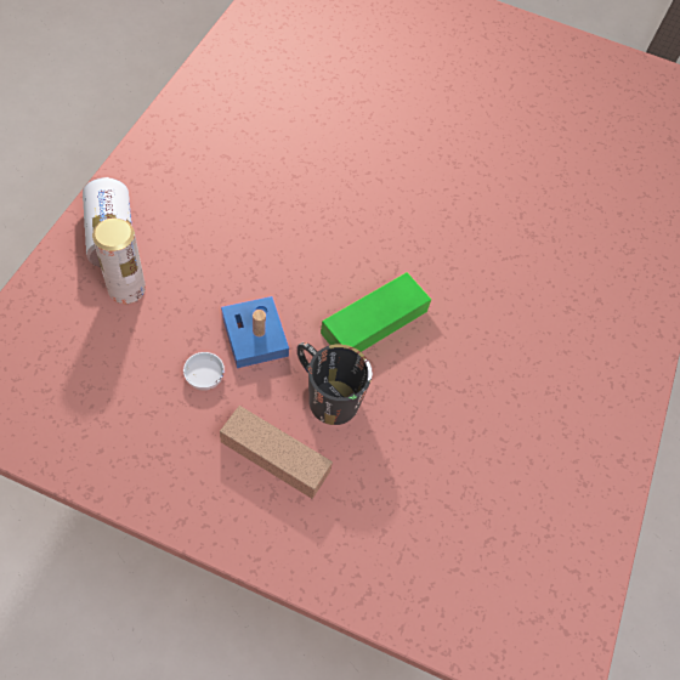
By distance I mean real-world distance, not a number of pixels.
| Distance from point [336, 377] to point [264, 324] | 12.2 cm |
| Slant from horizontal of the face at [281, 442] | 0° |
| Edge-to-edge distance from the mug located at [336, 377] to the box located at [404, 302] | 2.6 cm |
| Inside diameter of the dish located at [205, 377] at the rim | 5.1 cm |
